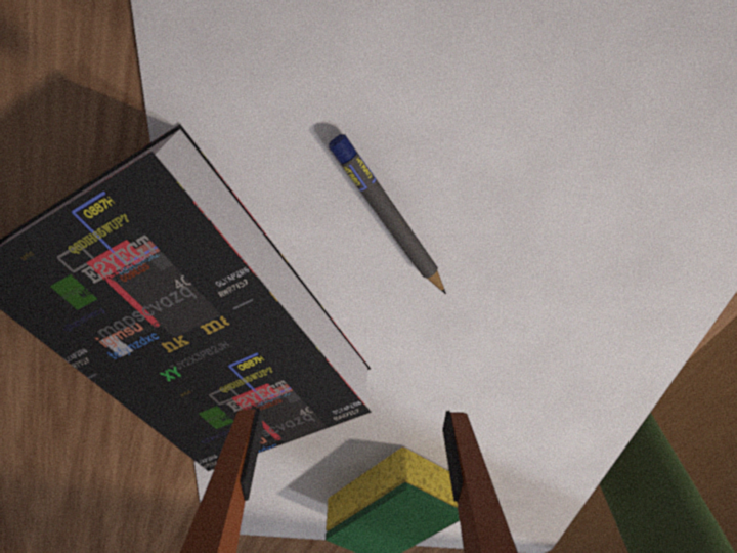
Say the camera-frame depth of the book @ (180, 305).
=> 23.4 centimetres.
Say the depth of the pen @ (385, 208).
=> 23.2 centimetres.
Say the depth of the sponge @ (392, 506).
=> 34.0 centimetres.
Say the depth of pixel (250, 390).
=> 26.9 centimetres.
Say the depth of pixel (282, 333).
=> 24.4 centimetres.
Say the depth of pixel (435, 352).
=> 30.1 centimetres.
